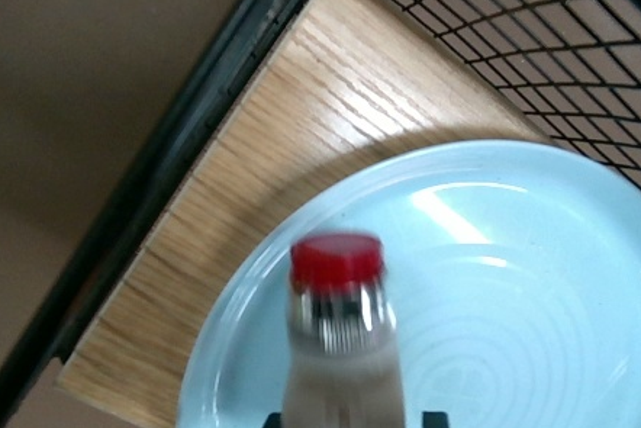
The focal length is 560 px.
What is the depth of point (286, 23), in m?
0.169
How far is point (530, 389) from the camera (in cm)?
21.1
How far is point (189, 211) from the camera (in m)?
0.166
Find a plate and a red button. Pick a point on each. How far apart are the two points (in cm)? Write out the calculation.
Plate: pixel (548, 312), depth ≈ 20.4 cm
Red button: pixel (337, 260), depth ≈ 12.9 cm
Difference in the image plane ≈ 7.3 cm
Depth difference = 20.4 − 12.9 = 7.5 cm
Straight-line distance = √(difference in the image plane² + depth difference²) = √(7.3² + 7.5²) = 10.5 cm
